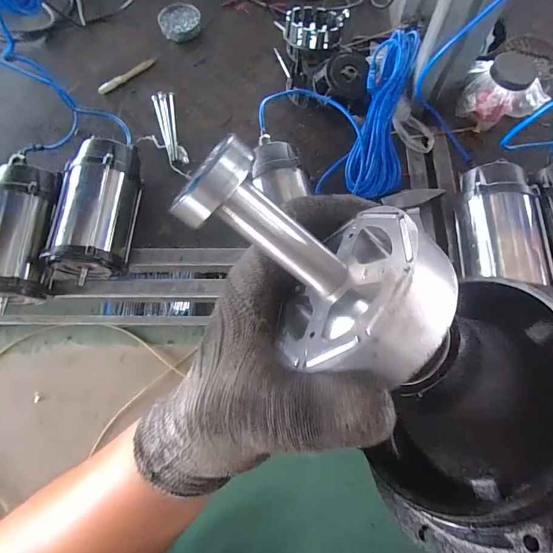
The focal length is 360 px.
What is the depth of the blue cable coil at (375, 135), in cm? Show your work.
Edges: (396, 29), (372, 199)
True span ≈ 36.0 cm
Span in the image = √((396 - 372)² + (199 - 29)²) = 172 px
Depth = focal length × true span / span in the image = 360 × 36.0 / 172 = 75.3 cm
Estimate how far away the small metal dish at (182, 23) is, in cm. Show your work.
Edges: (157, 23), (202, 23)
True span ≈ 11.7 cm
Span in the image = 202 - 157 = 45 px
Depth = focal length × true span / span in the image = 360 × 11.7 / 45 = 93.6 cm
